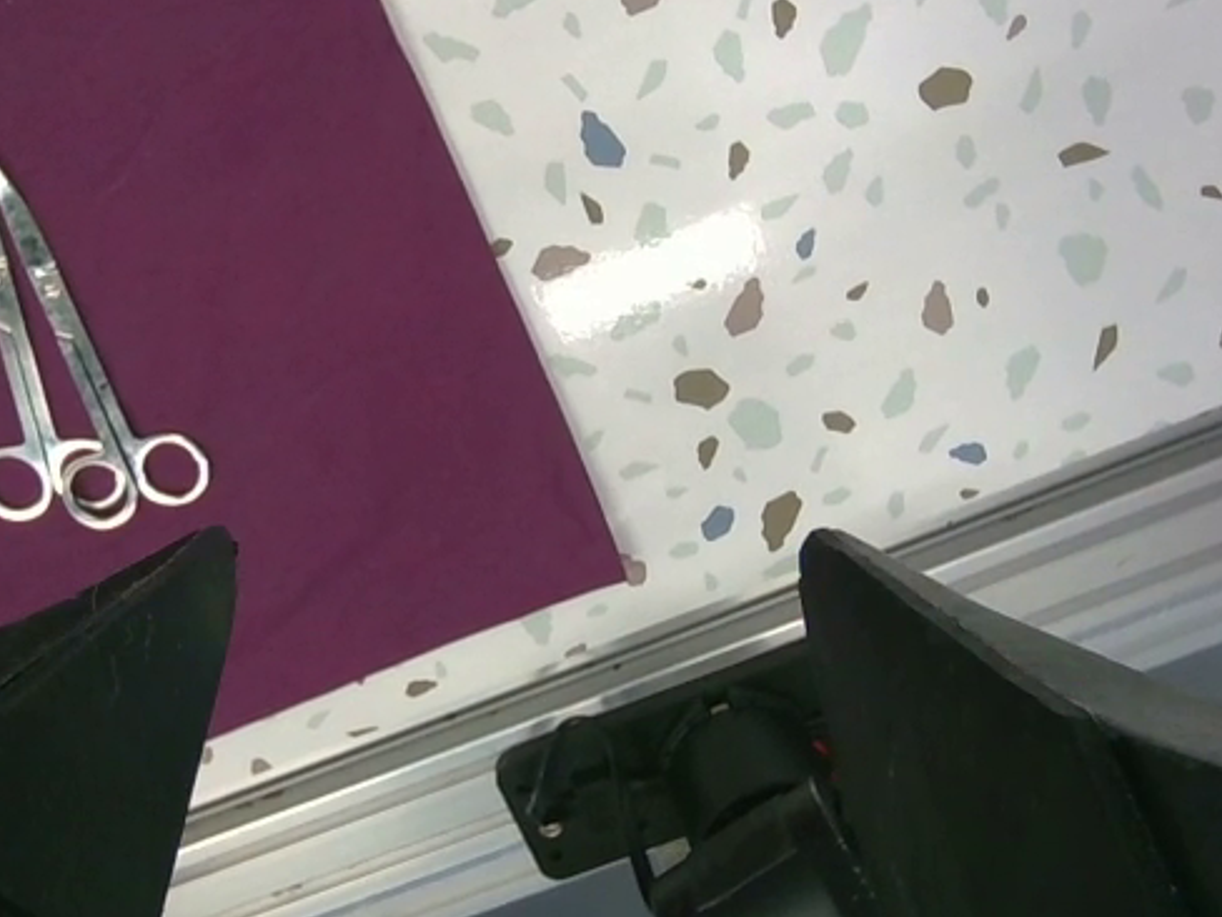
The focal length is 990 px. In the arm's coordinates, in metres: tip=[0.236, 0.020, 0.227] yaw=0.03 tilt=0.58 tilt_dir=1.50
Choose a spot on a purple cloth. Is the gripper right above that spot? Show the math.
Purple cloth: pixel (136, 8)
Spot straight below the gripper: (485, 311)
Gap right in the picture: about -0.111 m
Gap up in the picture: about 0.101 m
Picture right, in the arm's axes = (cos(yaw), sin(yaw)) = (cos(0.03), sin(0.03)) = (1.000, 0.030)
Picture up, in the arm's axes = (-sin(yaw), cos(yaw)) = (-0.030, 1.000)
Move = gap right * picture right + gap up * picture up = -0.111 * (1.000, 0.030) + 0.101 * (-0.030, 1.000) = (-0.114, 0.098) m
New position = tip + move = (0.236, 0.020) + (-0.114, 0.098) = (0.122, 0.118) m
Length of the move = sqrt((-0.114)^2 + 0.098^2) = 0.150 m
Lined up (within 0.02 m)? 0.150 >= 0.02, so no
